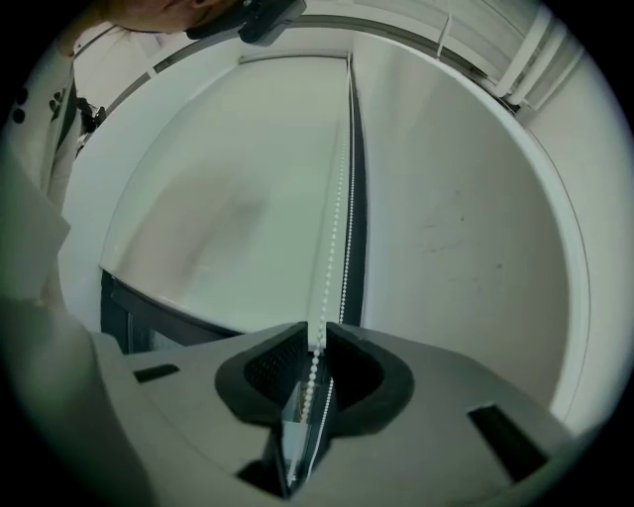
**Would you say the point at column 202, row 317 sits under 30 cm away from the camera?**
yes

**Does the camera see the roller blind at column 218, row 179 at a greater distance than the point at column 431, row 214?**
yes

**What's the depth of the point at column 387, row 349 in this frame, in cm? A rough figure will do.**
I'd estimate 6 cm.

